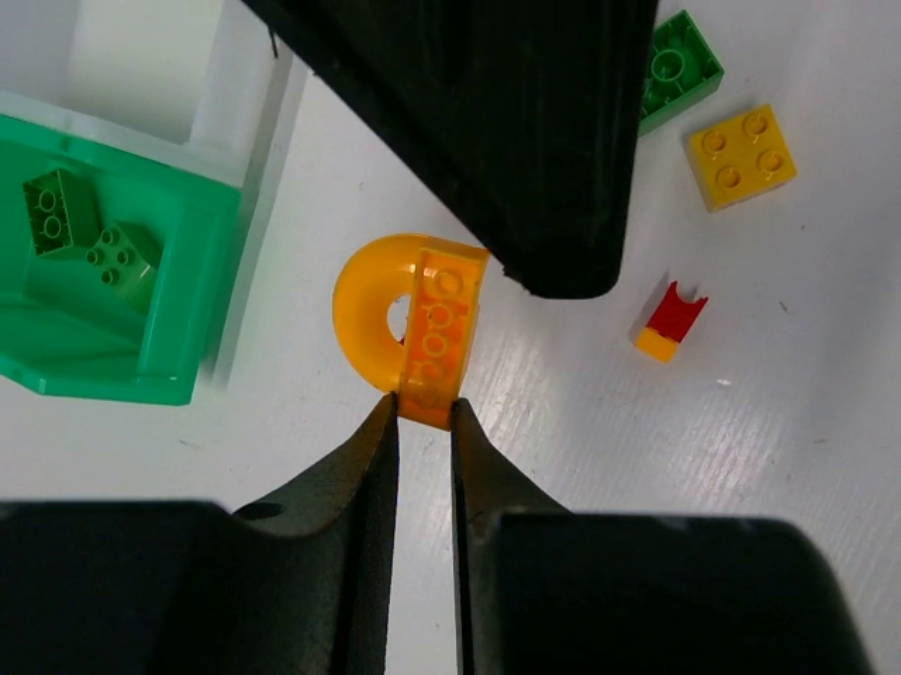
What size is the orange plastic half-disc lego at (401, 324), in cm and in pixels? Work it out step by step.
Actual size: about 4.3 cm
Opposite edges: (385, 390), (423, 235)
Size in the image = sqrt((423 - 385)^2 + (390 - 235)^2) = 160 px
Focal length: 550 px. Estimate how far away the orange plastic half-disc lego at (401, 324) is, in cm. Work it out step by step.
Depth = focal length * actual size / size in the image = 550 * 4.3 / 160 = 14.8 cm
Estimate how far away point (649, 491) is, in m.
0.254
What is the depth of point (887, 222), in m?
0.222
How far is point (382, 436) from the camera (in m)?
0.111
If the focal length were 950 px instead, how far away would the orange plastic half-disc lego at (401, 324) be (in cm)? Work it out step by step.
Depth = focal length * actual size / size in the image = 950 * 4.3 / 160 = 25.5 cm
